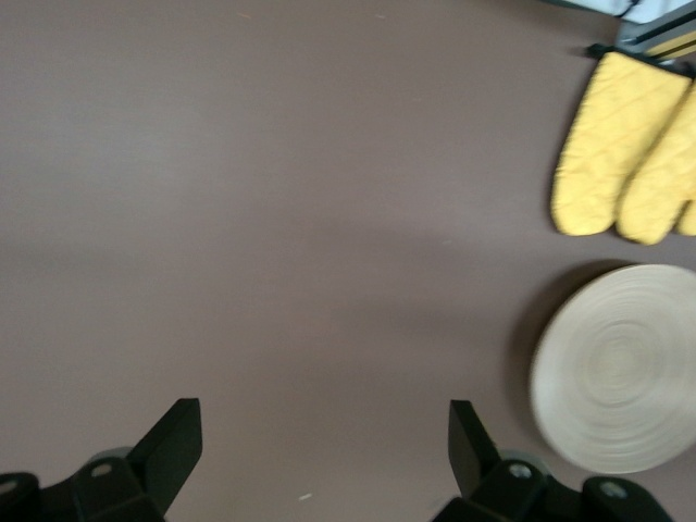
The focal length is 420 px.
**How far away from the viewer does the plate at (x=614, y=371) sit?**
614 millimetres

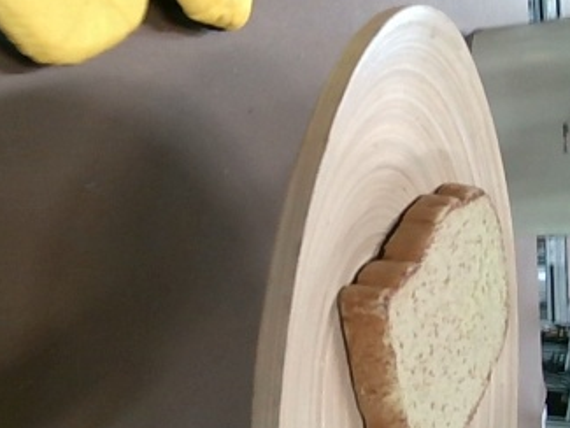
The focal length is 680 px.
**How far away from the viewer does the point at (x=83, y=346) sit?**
258 millimetres

